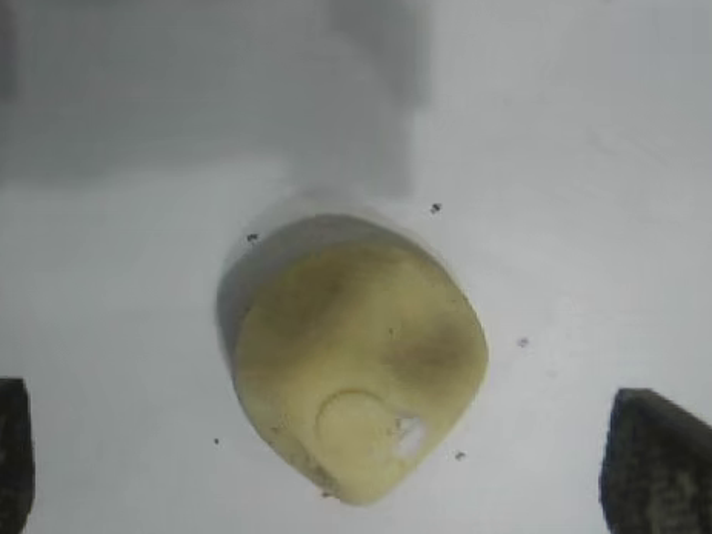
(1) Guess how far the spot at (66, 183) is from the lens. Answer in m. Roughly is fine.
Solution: ~0.21 m
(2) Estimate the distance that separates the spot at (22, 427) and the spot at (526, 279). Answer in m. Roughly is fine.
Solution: ~0.14 m
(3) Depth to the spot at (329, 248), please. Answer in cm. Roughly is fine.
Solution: ~21 cm
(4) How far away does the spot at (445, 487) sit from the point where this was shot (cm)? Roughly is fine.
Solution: ~23 cm
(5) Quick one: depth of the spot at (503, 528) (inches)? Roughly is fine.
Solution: ~9 in
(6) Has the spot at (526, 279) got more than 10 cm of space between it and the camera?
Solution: Yes
